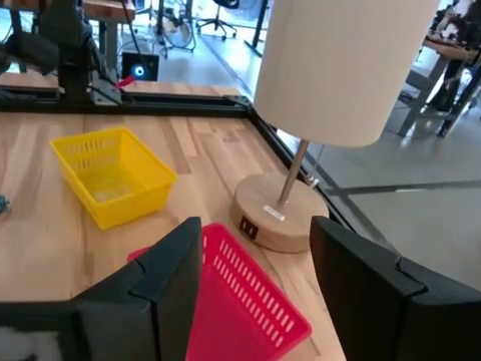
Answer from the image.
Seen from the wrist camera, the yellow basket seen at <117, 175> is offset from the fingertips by 18.6 centimetres to the left.
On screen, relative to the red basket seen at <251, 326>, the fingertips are higher.
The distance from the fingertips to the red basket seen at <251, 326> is 26.3 centimetres.
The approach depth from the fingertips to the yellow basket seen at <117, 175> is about 36.7 centimetres.
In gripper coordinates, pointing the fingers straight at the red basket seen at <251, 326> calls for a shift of 0.8 centimetres to the right and 20.5 centimetres down.
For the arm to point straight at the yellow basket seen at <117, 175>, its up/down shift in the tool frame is 11.3 centimetres down.
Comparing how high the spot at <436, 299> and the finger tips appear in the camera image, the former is lower.
